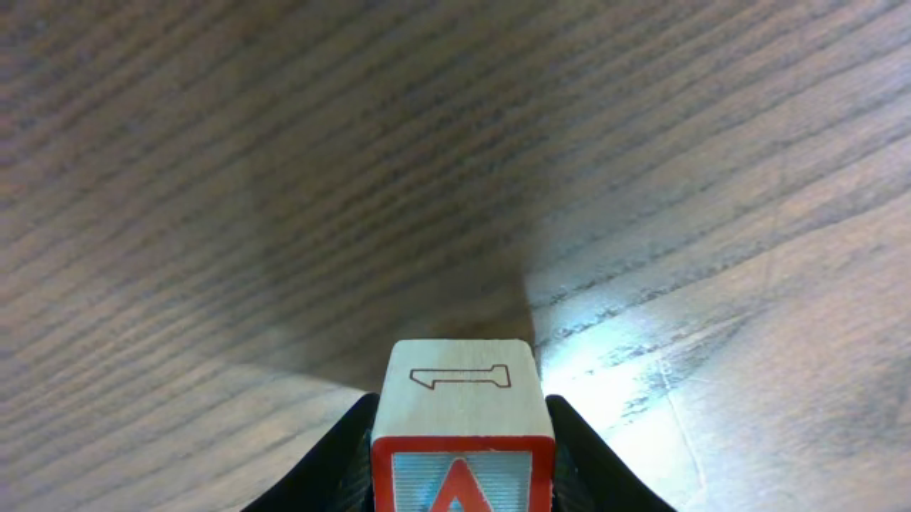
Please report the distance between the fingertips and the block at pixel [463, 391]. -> 1.5 cm
